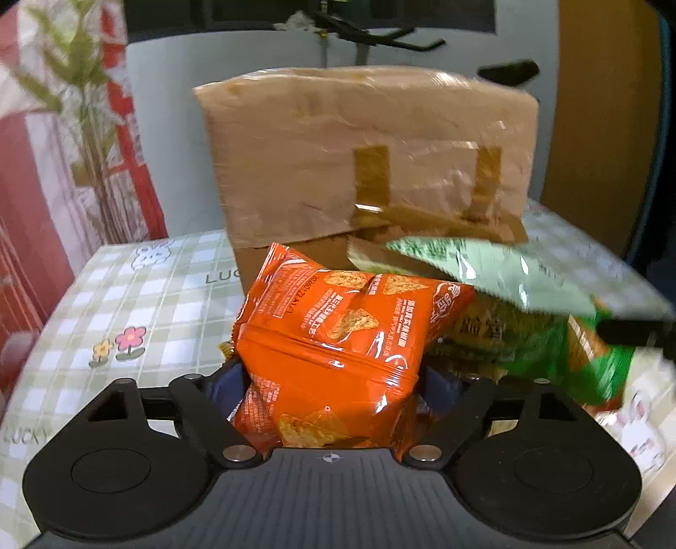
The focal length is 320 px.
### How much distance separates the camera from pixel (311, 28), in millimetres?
I'd estimate 1217 millimetres.

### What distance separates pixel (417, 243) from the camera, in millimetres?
That's 183 millimetres.

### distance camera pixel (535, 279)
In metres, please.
It's 0.157 metres away.

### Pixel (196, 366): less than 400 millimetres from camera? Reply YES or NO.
YES.

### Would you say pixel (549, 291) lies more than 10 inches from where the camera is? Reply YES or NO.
NO.

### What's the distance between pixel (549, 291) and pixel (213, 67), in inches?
I'd say 51.3 inches.

